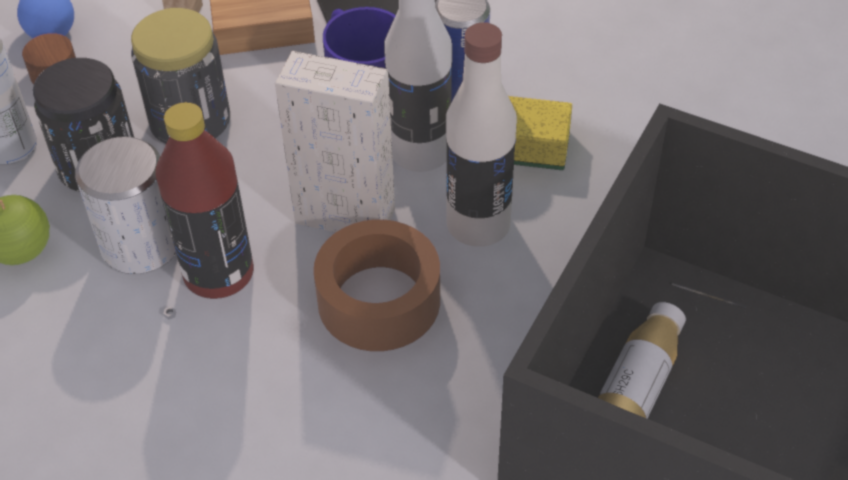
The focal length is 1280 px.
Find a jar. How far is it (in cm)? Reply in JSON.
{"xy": [78, 111], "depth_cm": 114.7}
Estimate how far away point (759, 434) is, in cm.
104.8
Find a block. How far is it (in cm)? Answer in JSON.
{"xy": [261, 24], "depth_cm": 133.0}
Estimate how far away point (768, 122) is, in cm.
127.8
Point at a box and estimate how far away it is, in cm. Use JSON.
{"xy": [336, 140], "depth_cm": 109.6}
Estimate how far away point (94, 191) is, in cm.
108.6
